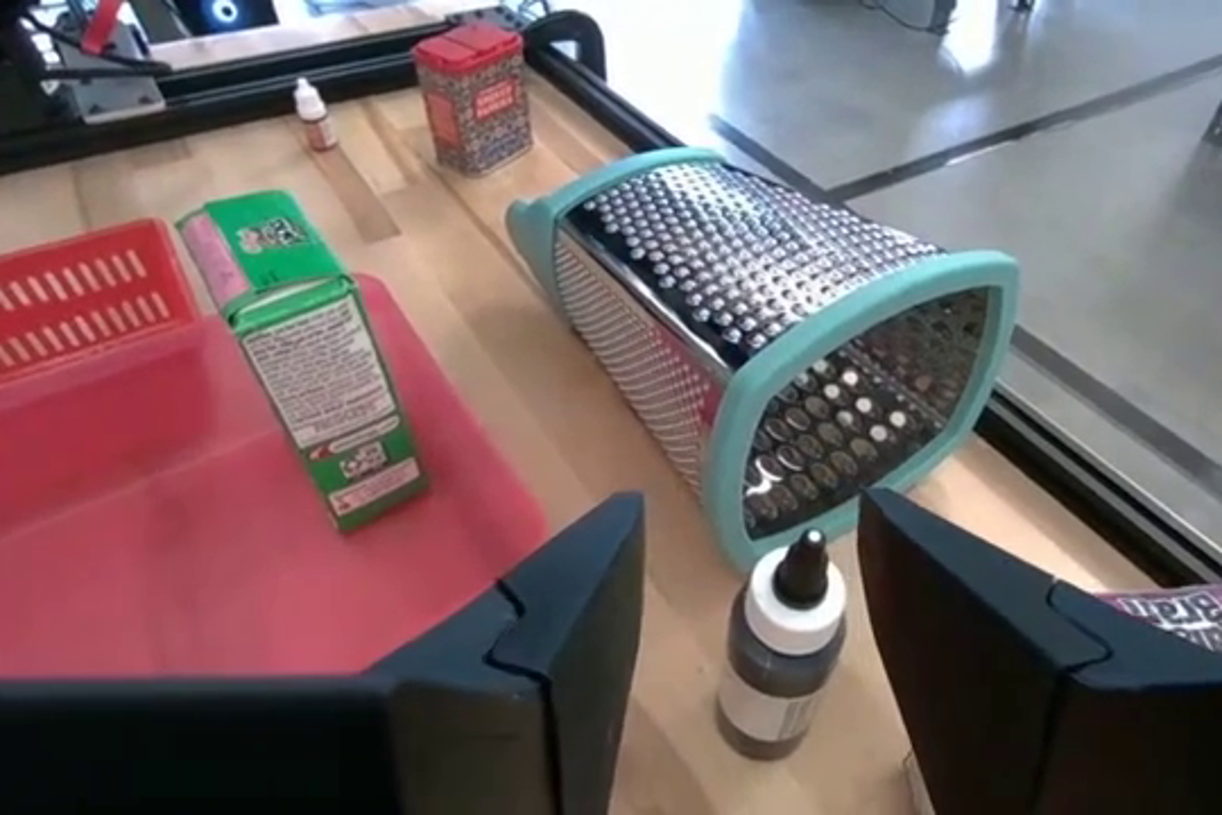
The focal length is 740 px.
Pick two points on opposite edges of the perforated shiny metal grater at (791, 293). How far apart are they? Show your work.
True span ≈ 20.1 cm
Opposite edges: (692, 150), (918, 478)
Span in pixels = √((918 − 692)² + (478 − 150)²) = 398 px
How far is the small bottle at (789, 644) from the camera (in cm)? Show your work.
True span ≈ 3.2 cm
Opposite edges: (729, 636), (839, 652)
Span in pixels = √((839 − 729)² + (652 − 636)²) = 111 px
Distance = focal length × true span / span in pixels = 740 × 3.2 / 111 = 21.3 cm
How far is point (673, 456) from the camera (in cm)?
31.7
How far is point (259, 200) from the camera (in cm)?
26.5
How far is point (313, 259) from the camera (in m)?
0.244
